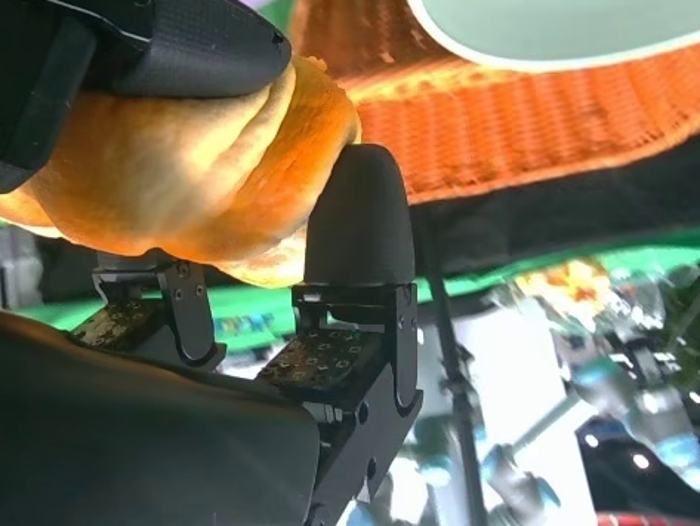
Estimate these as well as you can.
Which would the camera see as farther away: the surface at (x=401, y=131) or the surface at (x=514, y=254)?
The surface at (x=514, y=254).
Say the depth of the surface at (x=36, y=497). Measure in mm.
Around 51 millimeters.
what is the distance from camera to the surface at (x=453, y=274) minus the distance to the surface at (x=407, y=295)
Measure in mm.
Around 777 millimeters.
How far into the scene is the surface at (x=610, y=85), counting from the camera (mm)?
Around 419 millimeters.
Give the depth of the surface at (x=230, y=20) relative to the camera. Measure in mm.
Around 83 millimeters.
